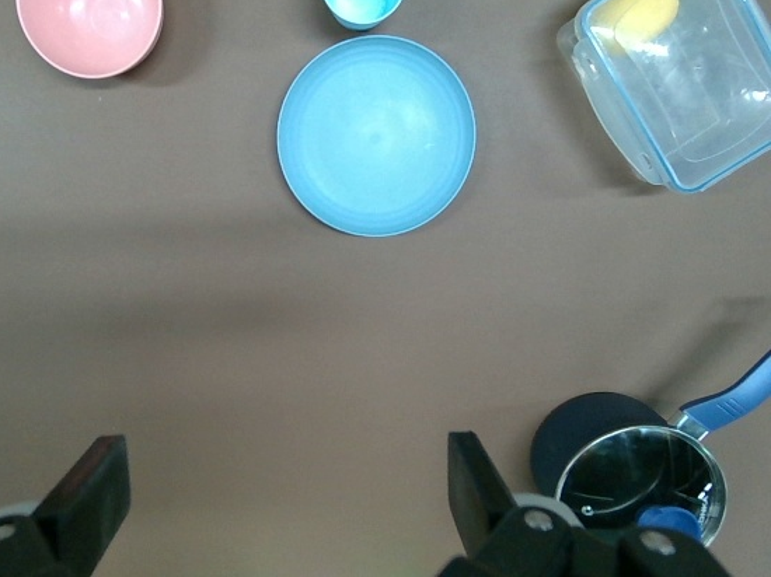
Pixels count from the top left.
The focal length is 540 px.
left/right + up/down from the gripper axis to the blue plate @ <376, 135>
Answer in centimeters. right 6.7 centimeters, up 12.5 centimeters
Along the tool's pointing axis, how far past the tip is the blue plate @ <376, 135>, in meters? 0.417 meters
